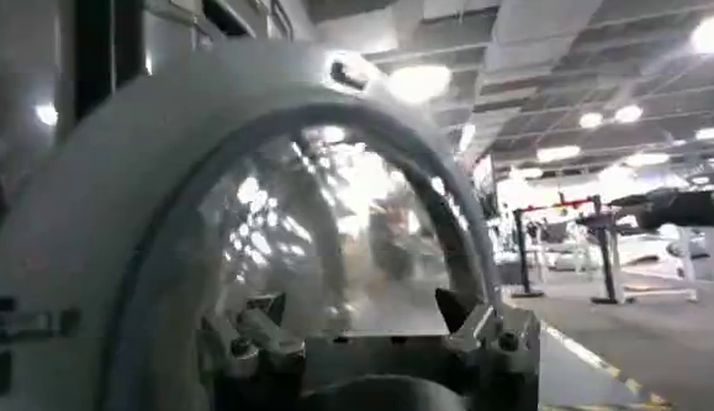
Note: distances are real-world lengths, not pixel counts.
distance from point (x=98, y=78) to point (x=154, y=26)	10 cm
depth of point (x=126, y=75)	39 cm
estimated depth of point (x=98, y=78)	36 cm
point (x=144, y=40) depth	41 cm
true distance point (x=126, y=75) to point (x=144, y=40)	5 cm
